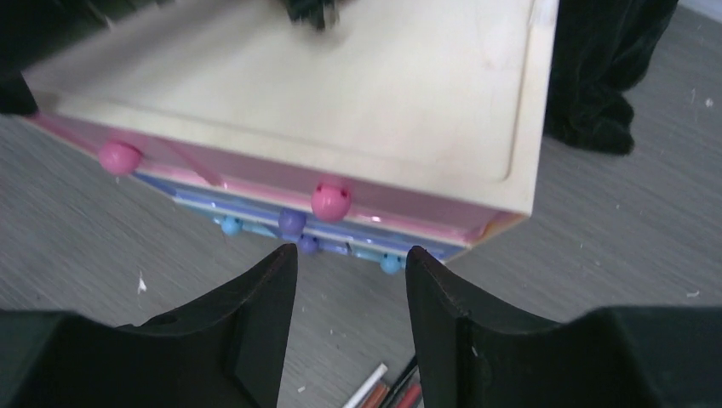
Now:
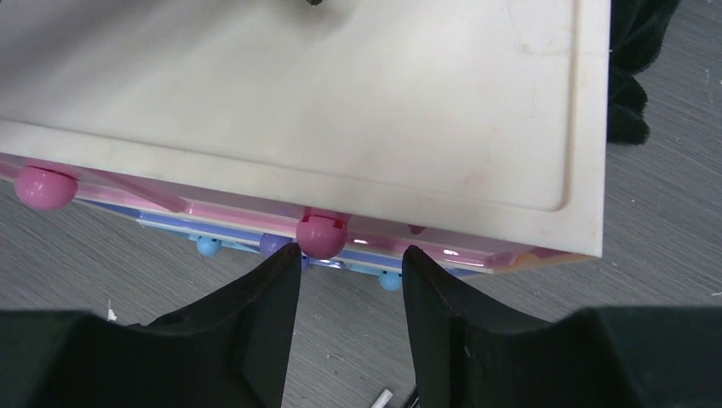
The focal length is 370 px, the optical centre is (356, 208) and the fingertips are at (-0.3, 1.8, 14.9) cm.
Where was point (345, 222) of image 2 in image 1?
[349, 193]
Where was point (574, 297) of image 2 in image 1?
[559, 291]
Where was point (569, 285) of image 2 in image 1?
[554, 279]
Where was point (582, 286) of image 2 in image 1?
[566, 281]
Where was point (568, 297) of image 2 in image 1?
[553, 290]
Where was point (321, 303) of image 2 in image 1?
[327, 283]
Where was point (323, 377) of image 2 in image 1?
[326, 350]
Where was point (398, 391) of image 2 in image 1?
[393, 366]
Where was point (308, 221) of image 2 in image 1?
[321, 190]
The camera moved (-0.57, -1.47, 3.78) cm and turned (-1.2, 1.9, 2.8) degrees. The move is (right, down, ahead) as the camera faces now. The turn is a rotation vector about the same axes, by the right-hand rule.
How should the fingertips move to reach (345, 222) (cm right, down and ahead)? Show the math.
Same point in image 1: (349, 193)
Lens distortion: small
With the camera's turn undone = (349, 193) rotated by (1.2, -1.9, -2.8) degrees = (336, 186)
Shift in y = 186 - 222 = -36 px
Pixels from centre = 186 - 208 = -22 px
Depth = (focal length * move down - pixels from centre * move ahead) / shift = (370 * (-1.47) - (-22) * 3.78) / (-36) = (-543.9 - (-83.16)) / (-36) = -460.74 / (-36) = 12.8 cm
Right of the camera = (x - centre x) * depth / focal length = (345 - 356) * 12.8 / 370 = -0.4 cm
Down from the camera = (y - centre y) * depth / focal length = (222 - 208) * 12.8 / 370 = 0.5 cm
Offset = (right, down, depth) - fingertips = (-0.4, 0.5, 12.8) - (-0.3, 1.8, 14.9) = (-0.1, -1.3, -2.1) cm
Between the fingers? no
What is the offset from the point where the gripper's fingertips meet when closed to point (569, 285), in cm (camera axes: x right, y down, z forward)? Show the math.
Same point in image 1: (554, 279)
Lens distortion: small
With the camera's turn undone = (554, 279) rotated by (1.2, -1.9, -2.8) degrees = (541, 261)
Shift in x = 541 - 569 = -28 px
Pixels from centre = 541 - 356 = 185 px
Depth = (focal length * move right - pixels from centre * move ahead) / shift = (370 * (-0.57) - 185 * 3.78) / (-28) = (-210.9 - 699.3) / (-28) = -910.2 / (-28) = 32.5 cm
Right of the camera: about 18.9 cm
Down from the camera: about 6.8 cm
Offset = (right, down, depth) - fingertips = (18.9, 6.8, 32.5) - (-0.3, 1.8, 14.9) = (19.2, 5.0, 17.6) cm
Between the fingers? no
